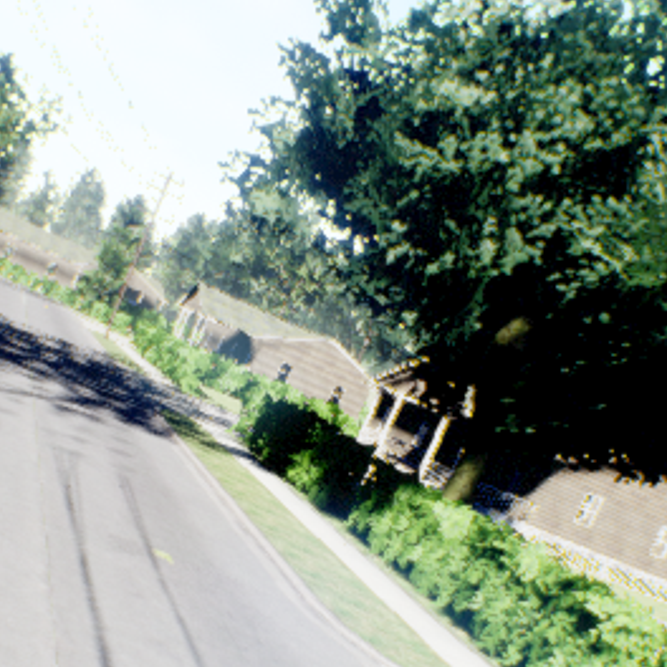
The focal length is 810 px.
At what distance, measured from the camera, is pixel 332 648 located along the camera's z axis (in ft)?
35.2

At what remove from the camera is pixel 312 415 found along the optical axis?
84.7 feet

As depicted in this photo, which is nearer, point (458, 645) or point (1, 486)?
point (1, 486)

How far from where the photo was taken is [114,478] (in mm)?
15304

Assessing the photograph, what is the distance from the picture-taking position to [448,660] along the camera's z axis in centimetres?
1237

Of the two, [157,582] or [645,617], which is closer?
[157,582]

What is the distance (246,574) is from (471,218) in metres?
7.81

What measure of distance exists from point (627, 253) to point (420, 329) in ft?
12.8

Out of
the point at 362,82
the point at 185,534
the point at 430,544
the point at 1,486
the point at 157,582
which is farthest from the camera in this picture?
the point at 362,82

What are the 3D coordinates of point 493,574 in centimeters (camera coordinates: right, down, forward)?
(298, 457, 1490)

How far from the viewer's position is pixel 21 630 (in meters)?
7.21

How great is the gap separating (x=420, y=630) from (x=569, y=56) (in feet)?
34.4

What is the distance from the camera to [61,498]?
40.4ft

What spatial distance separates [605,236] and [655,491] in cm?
2893

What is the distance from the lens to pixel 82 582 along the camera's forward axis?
9098 mm

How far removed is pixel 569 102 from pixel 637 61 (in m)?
1.68

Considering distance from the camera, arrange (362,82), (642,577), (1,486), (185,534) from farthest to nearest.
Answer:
(642,577) → (362,82) → (185,534) → (1,486)

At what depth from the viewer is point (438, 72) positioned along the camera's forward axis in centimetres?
1880

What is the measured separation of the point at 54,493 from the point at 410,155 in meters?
9.92

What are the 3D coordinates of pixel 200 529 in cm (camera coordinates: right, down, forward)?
(-245, 362, 1432)

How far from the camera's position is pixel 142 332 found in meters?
58.2

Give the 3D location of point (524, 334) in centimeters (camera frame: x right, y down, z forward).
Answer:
(393, 16, 1758)
